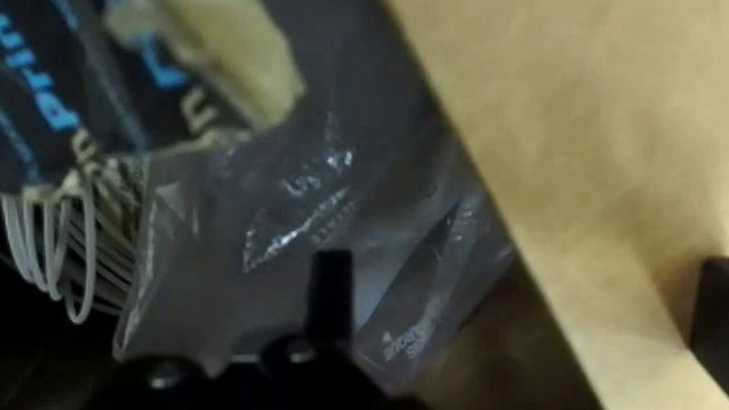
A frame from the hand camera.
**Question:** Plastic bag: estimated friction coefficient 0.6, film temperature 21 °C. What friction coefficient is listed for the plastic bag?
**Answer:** The plastic bag's estimated friction coefficient is listed as 0.6.

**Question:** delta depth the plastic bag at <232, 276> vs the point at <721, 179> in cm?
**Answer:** 6.8 cm

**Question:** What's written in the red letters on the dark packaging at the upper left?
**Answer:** The letters there are blue rather than red, and part of the text reads "Prin".

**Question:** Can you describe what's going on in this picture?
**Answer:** This is a blurry close-up of a cluttered spot, with a shiny, greyish clear plastic bag in the middle and a broad tan, cardboard-like surface on the right. At the upper left is dark packaging with blue lettering, with loops of thin whitish strands below it. Dark, out-of-focus shapes that look like parts of the gripper poke in along the bottom and right edge.

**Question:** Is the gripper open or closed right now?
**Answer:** It looks open, with one dark finger near the bottom middle and another dark part well apart from it at the right edge.

